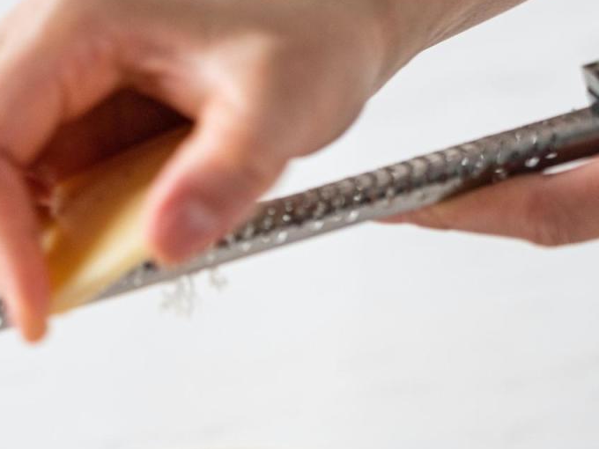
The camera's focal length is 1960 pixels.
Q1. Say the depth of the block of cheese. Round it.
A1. I'd say 50 cm.

